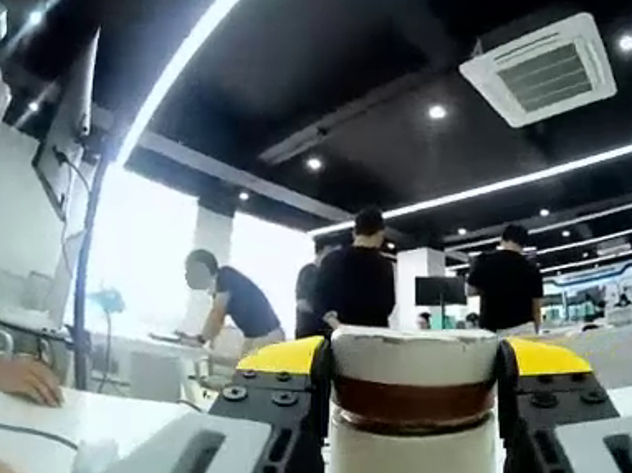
Which is closest to the camera between the cup lid near column 414, row 371 and the spot at pixel column 136, row 149?
(A) the spot at pixel column 136, row 149
(B) the cup lid near column 414, row 371
(B)
what depth is the spot at pixel column 392, row 164 at
(A) 12.5 ft
(B) 44.9 ft
(C) 23.6 ft
(A)
what is distance of the spot at pixel column 151, row 103 to the camera
(A) 8.3 ft
(B) 4.1 ft
(A)
the depth at the spot at pixel column 257, row 55?
(A) 57.2 ft
(B) 8.1 ft
(C) 29.8 ft
(D) 15.5 ft
(B)
